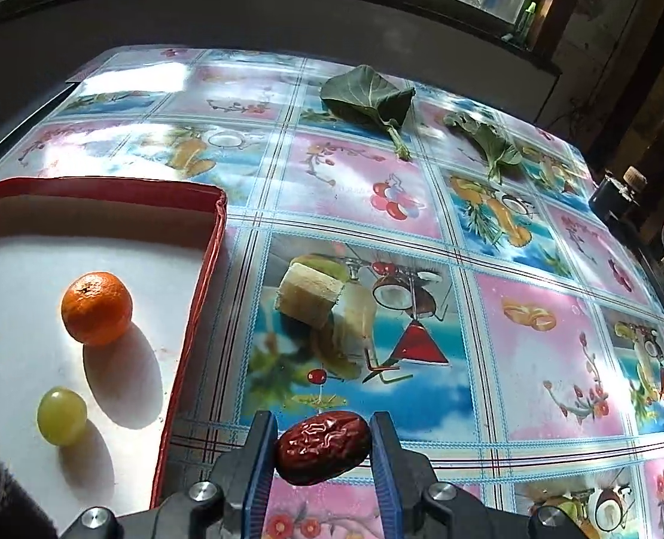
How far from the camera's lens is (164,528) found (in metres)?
0.056

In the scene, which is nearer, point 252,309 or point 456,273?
point 252,309

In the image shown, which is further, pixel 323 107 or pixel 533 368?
pixel 323 107

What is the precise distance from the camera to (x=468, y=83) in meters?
1.156

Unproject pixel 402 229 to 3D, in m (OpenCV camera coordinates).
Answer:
(0.052, -0.030, 0.268)

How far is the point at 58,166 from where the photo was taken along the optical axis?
0.828ft

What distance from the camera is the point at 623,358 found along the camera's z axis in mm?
240

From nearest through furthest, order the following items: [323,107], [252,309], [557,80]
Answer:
[252,309]
[323,107]
[557,80]

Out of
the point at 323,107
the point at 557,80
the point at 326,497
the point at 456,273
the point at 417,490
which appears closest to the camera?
the point at 417,490

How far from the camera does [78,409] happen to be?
11.9cm

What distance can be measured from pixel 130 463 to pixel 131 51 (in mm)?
602

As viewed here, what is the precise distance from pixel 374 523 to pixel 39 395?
0.560 feet

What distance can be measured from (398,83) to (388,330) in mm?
405

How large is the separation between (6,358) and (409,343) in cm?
22.7

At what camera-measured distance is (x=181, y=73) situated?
1.309 ft

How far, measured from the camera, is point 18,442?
110mm

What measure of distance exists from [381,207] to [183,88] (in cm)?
28.7

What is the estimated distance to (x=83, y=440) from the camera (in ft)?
0.403

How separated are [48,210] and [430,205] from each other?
0.969ft

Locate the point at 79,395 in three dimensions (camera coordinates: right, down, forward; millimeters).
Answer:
(-110, 50, 125)

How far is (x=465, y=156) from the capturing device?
0.394 meters

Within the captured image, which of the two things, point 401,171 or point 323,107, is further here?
point 323,107

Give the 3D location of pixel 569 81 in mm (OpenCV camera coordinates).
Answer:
(915, -779, 1086)
